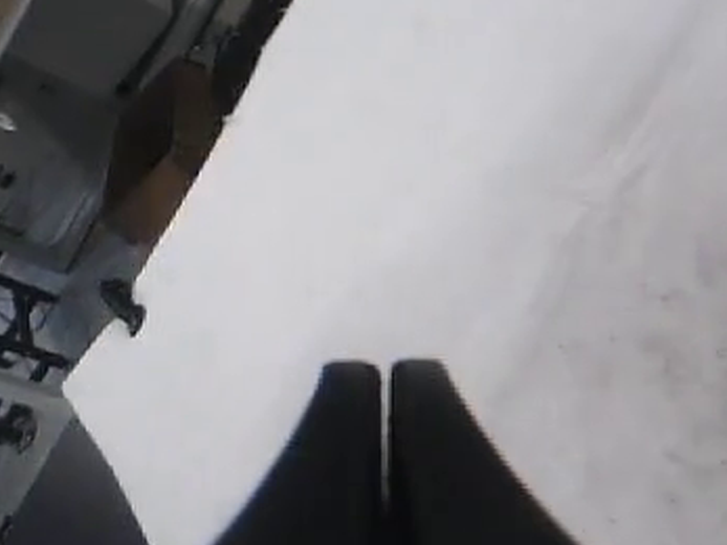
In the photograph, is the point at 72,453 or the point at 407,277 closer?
the point at 407,277

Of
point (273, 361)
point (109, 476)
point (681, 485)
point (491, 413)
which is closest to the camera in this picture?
point (681, 485)

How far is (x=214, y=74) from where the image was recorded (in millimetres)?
2286

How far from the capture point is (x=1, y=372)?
2072 millimetres

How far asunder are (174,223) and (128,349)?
0.10m

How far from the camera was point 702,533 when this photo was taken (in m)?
0.37

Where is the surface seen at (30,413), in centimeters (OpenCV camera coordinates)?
(-89.3, 37.3, 284.8)

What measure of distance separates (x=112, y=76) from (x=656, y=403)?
311.3 cm

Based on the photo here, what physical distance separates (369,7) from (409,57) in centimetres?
8.4

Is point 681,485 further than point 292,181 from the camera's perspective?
No

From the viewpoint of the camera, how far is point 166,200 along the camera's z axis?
87.65 inches

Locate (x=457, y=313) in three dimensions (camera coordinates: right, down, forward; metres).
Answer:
(0.046, 0.020, 0.504)

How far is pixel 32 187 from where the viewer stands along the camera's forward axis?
369.6 centimetres

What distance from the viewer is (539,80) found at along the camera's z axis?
51.7 centimetres

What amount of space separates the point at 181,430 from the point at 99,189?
2619 mm

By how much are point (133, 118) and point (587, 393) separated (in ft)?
7.12

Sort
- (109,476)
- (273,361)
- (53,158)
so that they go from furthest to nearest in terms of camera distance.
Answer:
(53,158)
(109,476)
(273,361)

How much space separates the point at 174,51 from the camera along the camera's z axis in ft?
10.15

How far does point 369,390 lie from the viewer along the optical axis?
107 mm

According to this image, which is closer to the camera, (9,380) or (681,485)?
(681,485)

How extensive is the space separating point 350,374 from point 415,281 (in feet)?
1.40

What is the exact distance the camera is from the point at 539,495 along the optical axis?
42.7 centimetres

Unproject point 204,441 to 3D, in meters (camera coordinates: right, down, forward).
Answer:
(-0.098, 0.102, 0.649)
